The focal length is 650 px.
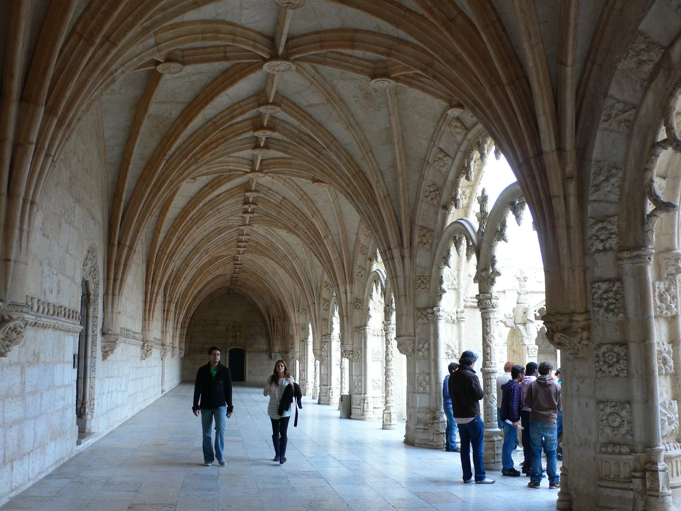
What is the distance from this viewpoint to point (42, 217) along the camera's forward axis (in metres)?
6.86

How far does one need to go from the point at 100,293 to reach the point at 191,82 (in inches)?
149

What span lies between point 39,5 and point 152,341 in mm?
12872

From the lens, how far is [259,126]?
12.4 metres

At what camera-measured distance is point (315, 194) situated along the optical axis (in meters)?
15.9

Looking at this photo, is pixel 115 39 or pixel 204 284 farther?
pixel 204 284

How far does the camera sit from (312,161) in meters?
12.7

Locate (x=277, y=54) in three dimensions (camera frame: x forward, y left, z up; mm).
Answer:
(9242, 893, 2845)

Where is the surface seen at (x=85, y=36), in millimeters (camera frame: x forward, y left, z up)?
(6605, 2582, 2222)

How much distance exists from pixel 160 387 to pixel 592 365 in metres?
19.1

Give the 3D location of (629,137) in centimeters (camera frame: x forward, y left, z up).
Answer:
(588, -261, 107)

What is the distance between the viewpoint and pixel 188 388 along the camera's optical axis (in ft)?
93.5

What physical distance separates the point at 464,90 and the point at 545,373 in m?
3.33

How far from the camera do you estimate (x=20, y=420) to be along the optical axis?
6316 millimetres

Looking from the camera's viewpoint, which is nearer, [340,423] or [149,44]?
[149,44]

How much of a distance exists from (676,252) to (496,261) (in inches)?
127

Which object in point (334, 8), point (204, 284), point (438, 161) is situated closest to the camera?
point (334, 8)

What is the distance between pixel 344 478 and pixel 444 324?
13.8 ft

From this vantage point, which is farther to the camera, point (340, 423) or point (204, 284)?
point (204, 284)

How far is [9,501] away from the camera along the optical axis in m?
5.86

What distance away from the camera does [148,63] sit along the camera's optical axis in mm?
9117

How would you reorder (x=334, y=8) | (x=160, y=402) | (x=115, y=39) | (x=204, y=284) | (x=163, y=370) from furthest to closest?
(x=204, y=284) > (x=163, y=370) > (x=160, y=402) > (x=334, y=8) > (x=115, y=39)

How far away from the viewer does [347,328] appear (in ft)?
53.0
